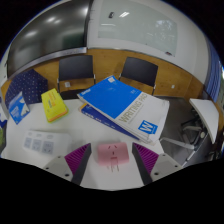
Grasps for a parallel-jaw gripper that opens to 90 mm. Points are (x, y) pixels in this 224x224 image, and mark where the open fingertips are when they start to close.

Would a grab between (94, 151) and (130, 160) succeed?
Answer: Yes

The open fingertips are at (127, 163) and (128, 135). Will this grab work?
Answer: No

